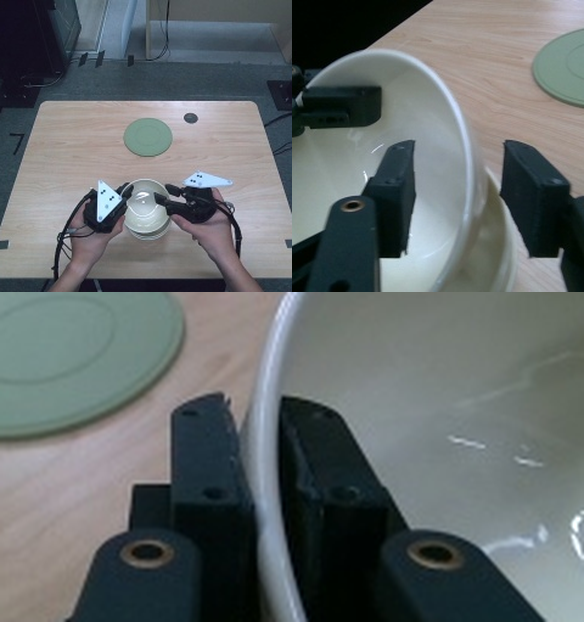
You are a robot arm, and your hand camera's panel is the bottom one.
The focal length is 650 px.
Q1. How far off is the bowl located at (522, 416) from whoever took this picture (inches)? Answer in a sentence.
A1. The bowl located at (522, 416) lies at roughly 7.1in from the camera.

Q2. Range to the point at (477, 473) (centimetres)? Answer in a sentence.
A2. The distance between the lens and the point at (477, 473) is 18.0cm.

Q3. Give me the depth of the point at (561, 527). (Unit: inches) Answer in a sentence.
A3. The point at (561, 527) lies at roughly 7.1in from the camera.

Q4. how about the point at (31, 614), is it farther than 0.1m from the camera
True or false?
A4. true

